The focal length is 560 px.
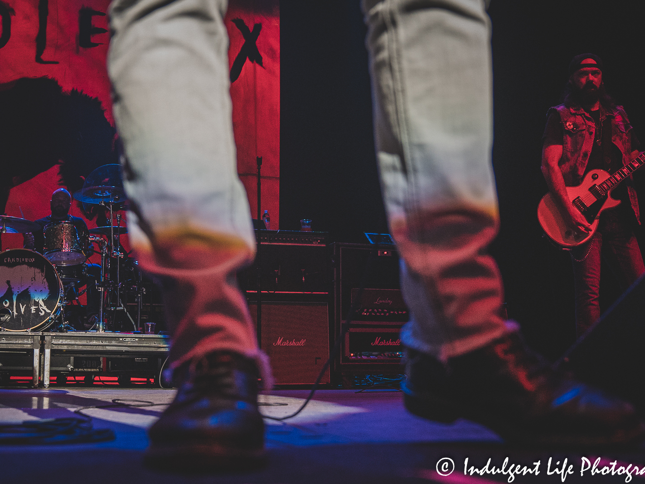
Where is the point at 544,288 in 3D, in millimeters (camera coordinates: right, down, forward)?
(1549, 326, 3909)

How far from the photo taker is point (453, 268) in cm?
67

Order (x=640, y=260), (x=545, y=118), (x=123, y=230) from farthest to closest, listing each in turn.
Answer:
(x=123, y=230) → (x=545, y=118) → (x=640, y=260)

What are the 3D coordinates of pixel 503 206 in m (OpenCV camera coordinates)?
(1.33, -0.26, 4.12)

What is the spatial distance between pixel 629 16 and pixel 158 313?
153 inches

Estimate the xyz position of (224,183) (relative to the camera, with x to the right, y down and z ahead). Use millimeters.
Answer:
(-116, -70, 658)

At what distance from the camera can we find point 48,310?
165 inches

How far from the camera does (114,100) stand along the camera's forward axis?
0.71m

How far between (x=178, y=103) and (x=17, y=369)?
3.44 meters

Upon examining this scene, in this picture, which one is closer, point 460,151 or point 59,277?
point 460,151

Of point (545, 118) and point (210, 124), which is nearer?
point (210, 124)

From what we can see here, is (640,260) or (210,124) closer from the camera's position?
(210,124)

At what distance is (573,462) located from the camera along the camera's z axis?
1.65 feet

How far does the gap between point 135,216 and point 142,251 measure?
0.05 metres

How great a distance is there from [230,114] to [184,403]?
0.34m

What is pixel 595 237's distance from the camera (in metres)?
3.08

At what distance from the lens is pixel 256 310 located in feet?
12.2

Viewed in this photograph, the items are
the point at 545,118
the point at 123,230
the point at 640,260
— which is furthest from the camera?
the point at 123,230

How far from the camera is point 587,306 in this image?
117 inches

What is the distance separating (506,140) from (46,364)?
3.51m

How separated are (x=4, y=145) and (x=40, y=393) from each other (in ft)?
11.7

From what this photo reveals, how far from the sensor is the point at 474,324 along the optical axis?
2.20 feet

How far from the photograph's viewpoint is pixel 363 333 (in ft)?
12.5
